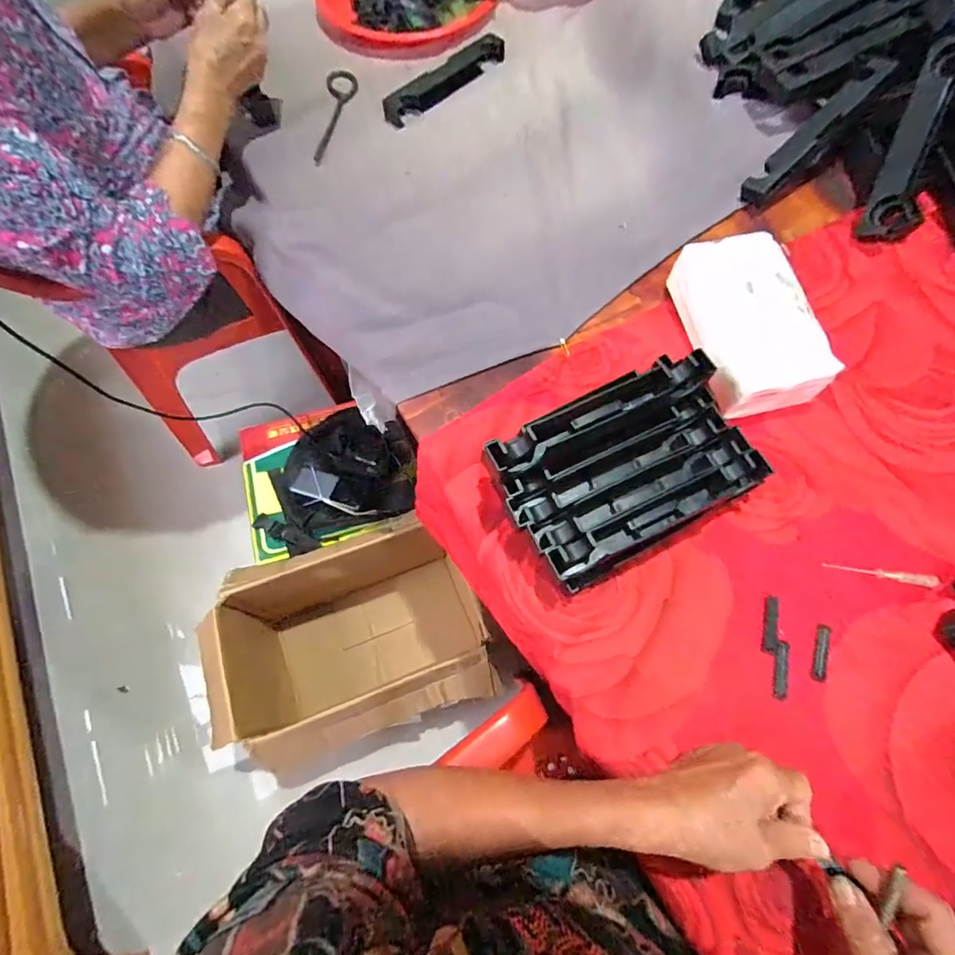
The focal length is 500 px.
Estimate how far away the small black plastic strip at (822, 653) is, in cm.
39.8
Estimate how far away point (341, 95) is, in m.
0.634
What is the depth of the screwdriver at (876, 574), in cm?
41.9
